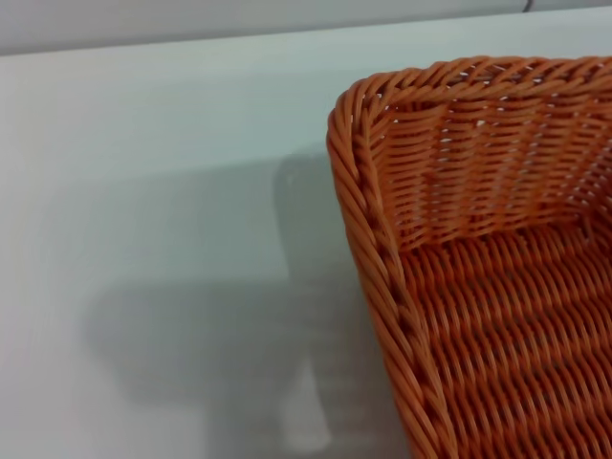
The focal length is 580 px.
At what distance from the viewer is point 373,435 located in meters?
0.285

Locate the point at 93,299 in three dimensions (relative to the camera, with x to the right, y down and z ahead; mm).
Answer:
(-110, 36, 312)

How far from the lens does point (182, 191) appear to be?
350 mm

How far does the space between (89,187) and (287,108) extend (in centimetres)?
13.6

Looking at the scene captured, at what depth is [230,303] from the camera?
319 millimetres

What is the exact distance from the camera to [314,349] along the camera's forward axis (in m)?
0.309

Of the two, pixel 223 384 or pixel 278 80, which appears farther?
pixel 278 80

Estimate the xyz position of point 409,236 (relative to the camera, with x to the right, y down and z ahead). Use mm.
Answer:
(64, 3, 336)

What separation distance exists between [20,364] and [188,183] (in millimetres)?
134

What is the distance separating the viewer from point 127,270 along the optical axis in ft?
1.057

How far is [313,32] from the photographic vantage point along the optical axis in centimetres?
42.2

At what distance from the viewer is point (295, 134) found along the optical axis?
1.247ft

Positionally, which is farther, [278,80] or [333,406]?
[278,80]

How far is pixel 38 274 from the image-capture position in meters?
0.315

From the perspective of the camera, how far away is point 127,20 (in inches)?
15.16

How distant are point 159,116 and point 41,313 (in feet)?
0.469

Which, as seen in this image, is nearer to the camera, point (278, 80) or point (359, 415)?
point (359, 415)

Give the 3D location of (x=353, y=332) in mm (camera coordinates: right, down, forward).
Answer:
(29, 54, 313)

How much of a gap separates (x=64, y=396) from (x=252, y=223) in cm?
13.5

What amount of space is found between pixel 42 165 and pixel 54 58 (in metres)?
0.086

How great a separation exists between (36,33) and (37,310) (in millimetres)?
186
